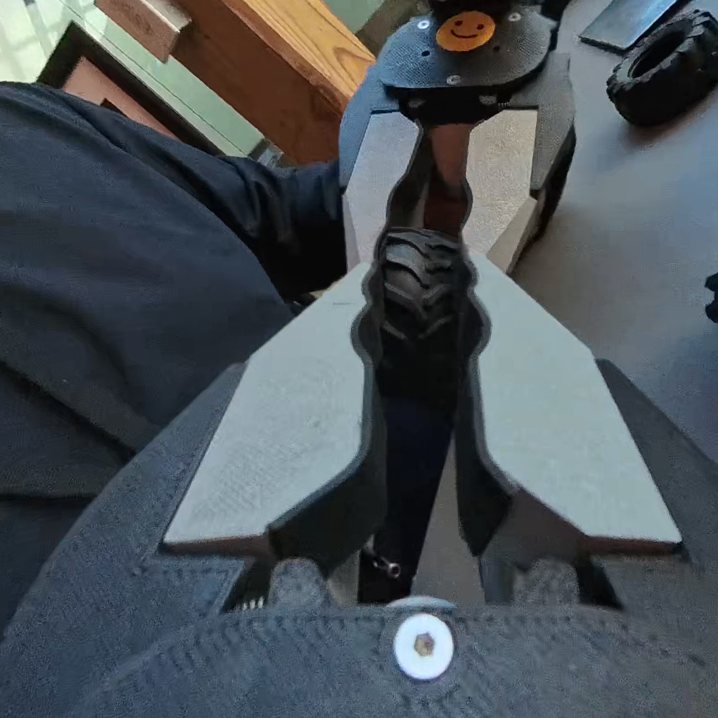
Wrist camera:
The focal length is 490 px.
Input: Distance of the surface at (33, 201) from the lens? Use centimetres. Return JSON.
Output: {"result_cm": 29.5}
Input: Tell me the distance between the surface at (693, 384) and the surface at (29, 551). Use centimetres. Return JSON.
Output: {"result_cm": 25.9}
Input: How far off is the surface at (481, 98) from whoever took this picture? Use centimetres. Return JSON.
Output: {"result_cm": 18.3}
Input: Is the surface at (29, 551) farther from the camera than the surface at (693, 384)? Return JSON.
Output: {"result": true}
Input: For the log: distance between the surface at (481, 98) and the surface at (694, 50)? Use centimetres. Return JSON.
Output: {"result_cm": 11.2}
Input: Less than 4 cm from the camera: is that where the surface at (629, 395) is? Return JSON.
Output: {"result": false}
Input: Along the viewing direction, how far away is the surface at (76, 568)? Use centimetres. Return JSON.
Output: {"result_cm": 6.8}
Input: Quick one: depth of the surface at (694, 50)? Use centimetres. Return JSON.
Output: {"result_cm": 19.3}
